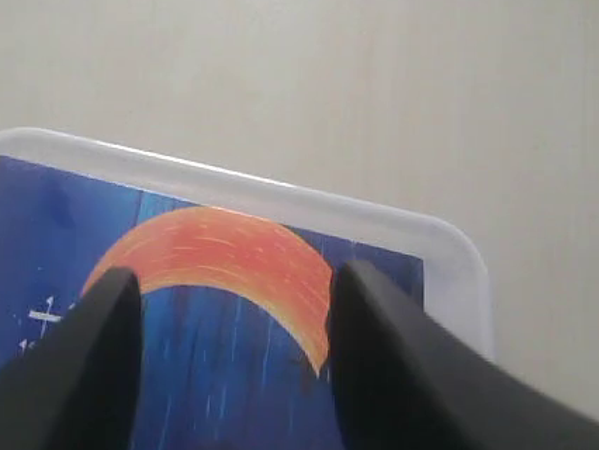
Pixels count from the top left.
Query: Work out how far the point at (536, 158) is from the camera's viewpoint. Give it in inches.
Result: approx. 16.2 in
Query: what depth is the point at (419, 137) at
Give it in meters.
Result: approx. 0.391 m
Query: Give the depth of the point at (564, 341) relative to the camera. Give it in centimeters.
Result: approx. 37.3 cm
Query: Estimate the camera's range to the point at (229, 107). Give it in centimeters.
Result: approx. 35.9 cm
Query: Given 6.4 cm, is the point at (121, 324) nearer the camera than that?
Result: no
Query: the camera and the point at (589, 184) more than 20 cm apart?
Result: yes
